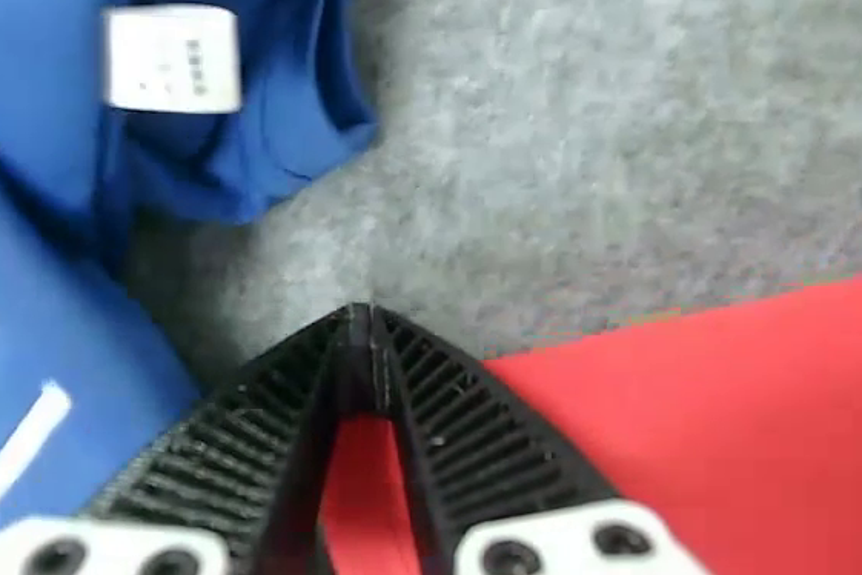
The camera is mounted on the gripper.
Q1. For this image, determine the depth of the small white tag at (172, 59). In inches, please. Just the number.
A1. 3.4

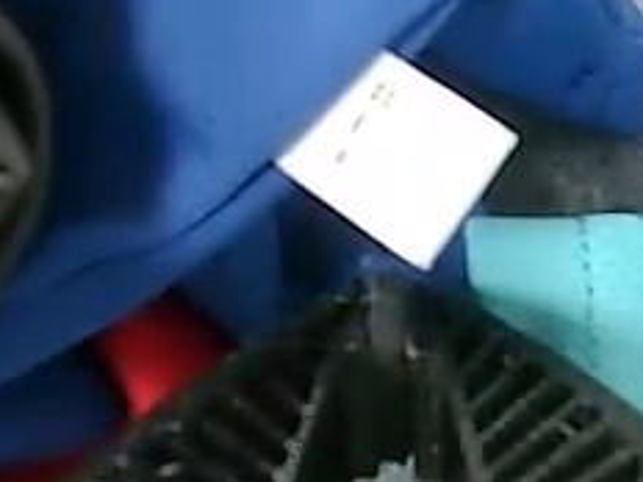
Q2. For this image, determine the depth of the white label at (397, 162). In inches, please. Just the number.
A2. 4.3

